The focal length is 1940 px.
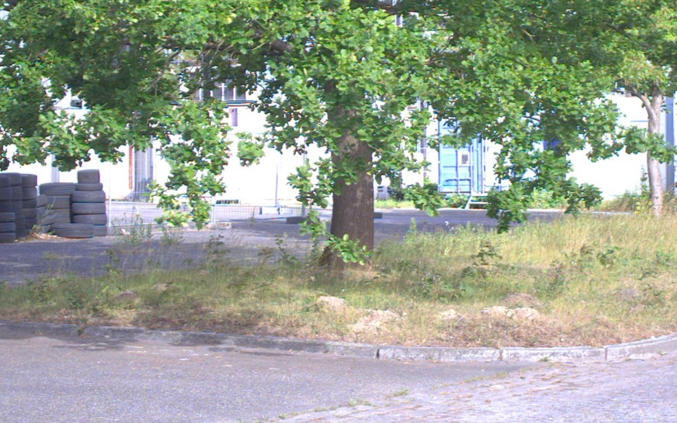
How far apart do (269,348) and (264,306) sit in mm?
1298

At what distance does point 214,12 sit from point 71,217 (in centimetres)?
2166

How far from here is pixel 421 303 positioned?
1659 cm

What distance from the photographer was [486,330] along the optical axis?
1561cm

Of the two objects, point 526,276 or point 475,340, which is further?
point 526,276

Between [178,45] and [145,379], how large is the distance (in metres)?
2.49

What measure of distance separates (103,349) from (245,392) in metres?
3.07

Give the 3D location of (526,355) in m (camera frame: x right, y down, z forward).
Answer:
(1.46, 1.11, 15.08)

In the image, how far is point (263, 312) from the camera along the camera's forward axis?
16630 millimetres

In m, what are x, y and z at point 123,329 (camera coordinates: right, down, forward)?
(-1.83, 1.00, 16.53)

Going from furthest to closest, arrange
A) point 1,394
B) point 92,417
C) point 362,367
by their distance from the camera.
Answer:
point 362,367, point 1,394, point 92,417

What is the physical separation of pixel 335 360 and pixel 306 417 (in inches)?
132

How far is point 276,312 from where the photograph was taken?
54.4 ft

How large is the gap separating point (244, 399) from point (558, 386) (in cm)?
259

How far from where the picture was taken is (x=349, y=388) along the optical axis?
13264 millimetres

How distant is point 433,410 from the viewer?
12.4m

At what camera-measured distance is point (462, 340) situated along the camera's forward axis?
1542 cm

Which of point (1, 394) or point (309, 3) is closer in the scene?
point (1, 394)

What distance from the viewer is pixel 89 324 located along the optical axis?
16946 millimetres

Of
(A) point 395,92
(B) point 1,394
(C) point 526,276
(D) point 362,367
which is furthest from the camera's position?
(C) point 526,276

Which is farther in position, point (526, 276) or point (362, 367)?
point (526, 276)

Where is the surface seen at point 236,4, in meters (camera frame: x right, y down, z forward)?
(-0.73, -1.47, 13.84)

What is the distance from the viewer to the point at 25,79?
16.7m
